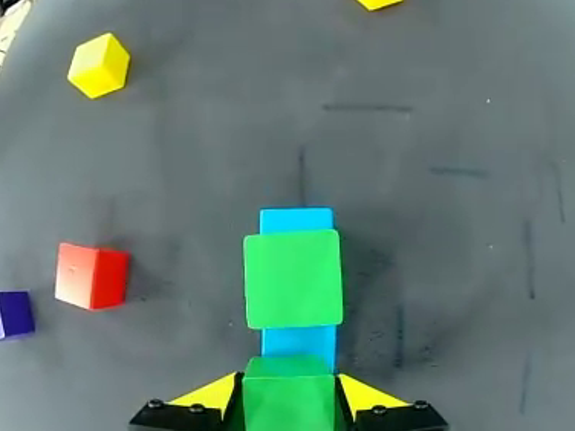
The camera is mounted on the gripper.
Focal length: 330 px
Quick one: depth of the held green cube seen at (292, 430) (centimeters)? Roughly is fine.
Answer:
8 cm.
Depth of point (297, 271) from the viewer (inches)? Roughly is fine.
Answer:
Looks like 4 in.
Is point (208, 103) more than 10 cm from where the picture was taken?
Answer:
yes
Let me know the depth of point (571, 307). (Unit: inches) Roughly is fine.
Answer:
About 5 in.
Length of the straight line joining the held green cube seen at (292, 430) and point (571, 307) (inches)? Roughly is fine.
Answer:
Around 7 in, point to point.
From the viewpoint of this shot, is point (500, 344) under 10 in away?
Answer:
yes
